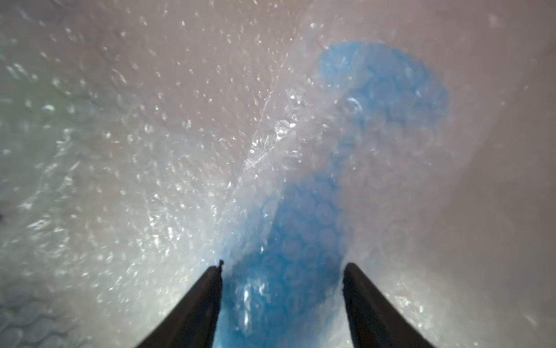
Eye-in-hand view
Query: What's the depth of pixel (340, 296) in this frame?
Result: Approx. 0.10 m.
Query: the depth at pixel (453, 266)?
Result: Approx. 0.11 m.
Query: distance from camera to pixel (197, 133)?
Result: Approx. 0.11 m.
Query: How far from the camera would you say pixel (177, 141) is?
Result: Approx. 0.11 m.
Query: I'd like to know the distance between pixel (197, 133) and pixel (201, 192).
Result: Approx. 0.03 m.
Query: How distant is pixel (177, 141) from pixel (427, 264)?
Result: Approx. 0.16 m.
Query: need distance pixel (453, 266) to pixel (340, 296)
Result: Approx. 0.07 m.
